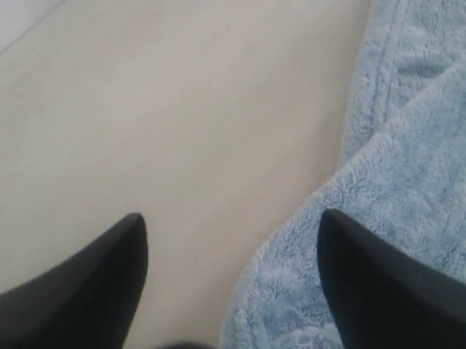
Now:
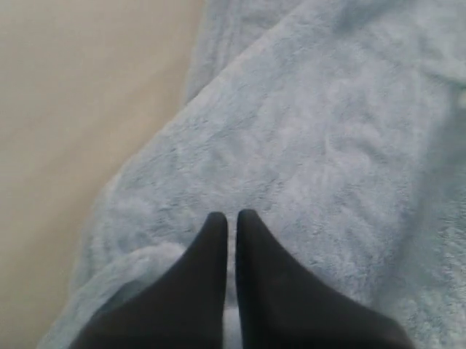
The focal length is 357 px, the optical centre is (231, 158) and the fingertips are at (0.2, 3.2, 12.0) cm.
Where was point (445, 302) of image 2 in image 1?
out of view
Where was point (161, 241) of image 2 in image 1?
[316, 322]
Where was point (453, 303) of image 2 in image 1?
out of view
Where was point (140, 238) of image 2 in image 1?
[291, 317]
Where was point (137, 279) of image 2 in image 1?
out of view
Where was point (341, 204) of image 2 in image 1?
out of view
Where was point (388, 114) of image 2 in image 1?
out of view
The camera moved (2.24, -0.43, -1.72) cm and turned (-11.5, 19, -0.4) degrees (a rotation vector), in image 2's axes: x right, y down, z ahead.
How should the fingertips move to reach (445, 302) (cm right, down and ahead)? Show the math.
Match in image 1: out of view, so can't triangulate
Depth by eye ~ 22.1 cm
Right of the camera ~ 13.1 cm
Down from the camera ~ 8.8 cm
From the fingertips = (right, down, depth) - fingertips = (13.1, 8.8, 22.1) - (0.2, 3.2, 12.0) = (12.9, 5.6, 10.1) cm
Would closing now pinch that exact spot? no
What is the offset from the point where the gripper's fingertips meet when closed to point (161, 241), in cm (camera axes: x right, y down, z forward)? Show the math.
Match in image 1: (316, 322)
Lens distortion: small
Corrected for the turn = (316, 322) rotated by (11.5, -19, 0.4) degrees = (193, 239)
Disparity in x = 193 - 161 = 32 px
Pixels from centre = 193 - 231 = -38 px
Depth = (focal length * move right - pixels from centre * move ahead) / disparity = (357 * 2.24 - (-38) * (-1.72)) / 32 = (799.68 - 65.36) / 32 = 734.32 / 32 = 22.9 cm
Right of the camera = (x - centre x) * depth / focal length = (161 - 231) * 22.9 / 357 = -4.5 cm
Down from the camera = (y - centre y) * depth / focal length = (241 - 158) * 22.9 / 357 = 5.3 cm
From the fingertips = (right, down, depth) - fingertips = (-4.5, 5.3, 22.9) - (0.2, 3.2, 12.0) = (-4.7, 2.1, 10.9) cm
Would closing now pinch that exact spot? no
